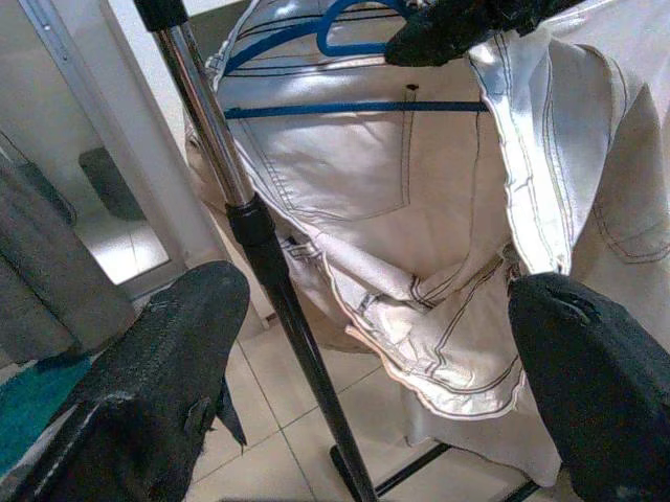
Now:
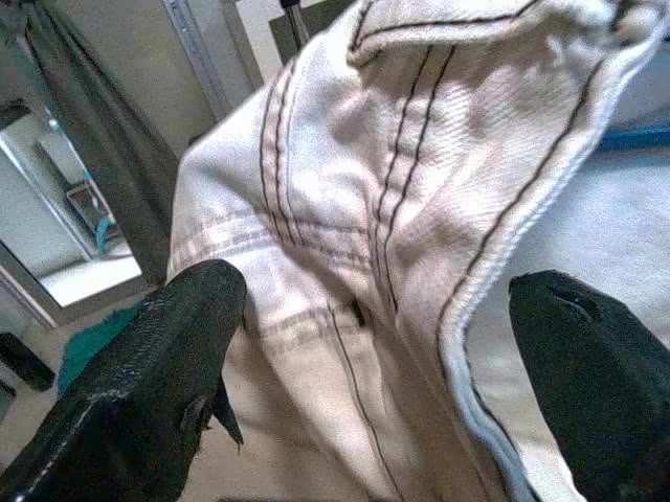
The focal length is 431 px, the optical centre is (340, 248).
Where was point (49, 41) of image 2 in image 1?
out of view
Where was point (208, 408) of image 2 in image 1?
on the gripper
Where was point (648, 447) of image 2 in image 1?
on the gripper
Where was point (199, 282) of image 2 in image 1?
on the gripper
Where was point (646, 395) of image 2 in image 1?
on the gripper
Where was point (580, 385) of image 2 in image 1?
on the gripper
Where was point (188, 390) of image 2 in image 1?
on the gripper
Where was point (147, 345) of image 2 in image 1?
on the gripper
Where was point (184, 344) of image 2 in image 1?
on the gripper
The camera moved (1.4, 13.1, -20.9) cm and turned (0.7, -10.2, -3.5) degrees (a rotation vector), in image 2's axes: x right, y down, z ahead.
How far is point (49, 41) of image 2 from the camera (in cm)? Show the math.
In image 1: out of view, so can't triangulate
Depth by eye ~ 102.9 cm
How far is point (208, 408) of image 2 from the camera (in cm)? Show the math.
In image 1: it moves with the camera, so can't triangulate
Depth by eye ~ 7.8 cm
